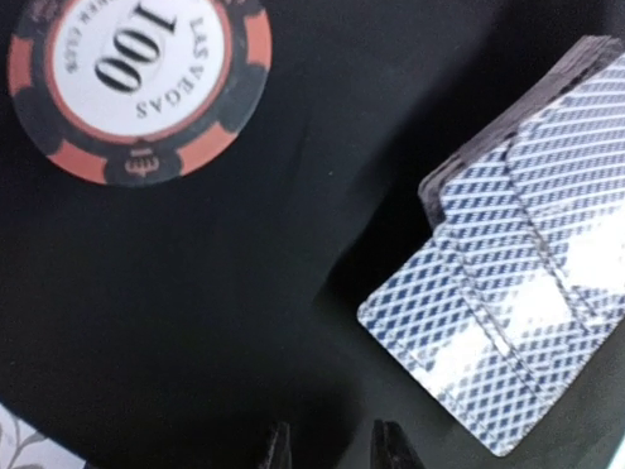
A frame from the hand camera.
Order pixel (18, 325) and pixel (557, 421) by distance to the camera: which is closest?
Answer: Pixel (18, 325)
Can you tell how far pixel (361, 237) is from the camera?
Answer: About 0.100 m
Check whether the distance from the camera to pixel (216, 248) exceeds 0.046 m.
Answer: Yes
